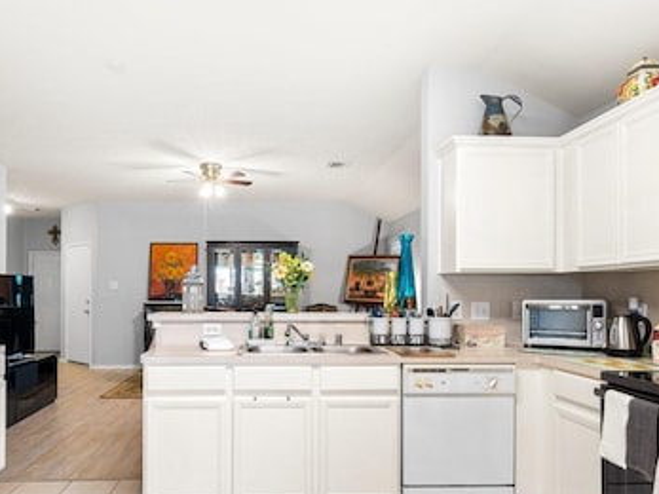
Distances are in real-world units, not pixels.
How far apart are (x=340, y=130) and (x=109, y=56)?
2169mm

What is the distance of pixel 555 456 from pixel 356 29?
8.10 ft

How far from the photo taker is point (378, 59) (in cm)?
346

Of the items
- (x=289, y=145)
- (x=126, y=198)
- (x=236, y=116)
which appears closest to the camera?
(x=236, y=116)

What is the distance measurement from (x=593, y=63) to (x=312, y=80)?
167cm

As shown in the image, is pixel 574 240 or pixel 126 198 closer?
pixel 574 240

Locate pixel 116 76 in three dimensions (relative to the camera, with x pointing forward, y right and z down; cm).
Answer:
(348, -144, -113)

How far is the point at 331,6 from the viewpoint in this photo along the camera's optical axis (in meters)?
2.87

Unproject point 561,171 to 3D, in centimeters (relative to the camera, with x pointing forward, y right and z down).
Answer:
(321, 128, -41)

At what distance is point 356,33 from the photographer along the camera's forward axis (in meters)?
3.13

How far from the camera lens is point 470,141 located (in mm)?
3168

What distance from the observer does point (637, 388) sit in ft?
6.64

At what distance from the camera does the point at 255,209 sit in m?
8.21

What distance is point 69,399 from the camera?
536cm

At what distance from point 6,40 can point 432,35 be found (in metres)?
2.43

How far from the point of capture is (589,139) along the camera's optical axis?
9.88ft

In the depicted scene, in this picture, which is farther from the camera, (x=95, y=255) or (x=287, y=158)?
(x=95, y=255)

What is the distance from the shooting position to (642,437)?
191 cm

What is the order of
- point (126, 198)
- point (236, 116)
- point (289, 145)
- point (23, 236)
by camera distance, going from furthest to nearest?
point (23, 236) > point (126, 198) > point (289, 145) > point (236, 116)

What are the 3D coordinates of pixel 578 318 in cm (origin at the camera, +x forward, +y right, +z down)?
(302, 132, 40)

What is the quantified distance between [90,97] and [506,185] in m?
2.90

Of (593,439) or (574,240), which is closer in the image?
(593,439)

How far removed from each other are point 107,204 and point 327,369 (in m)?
6.28
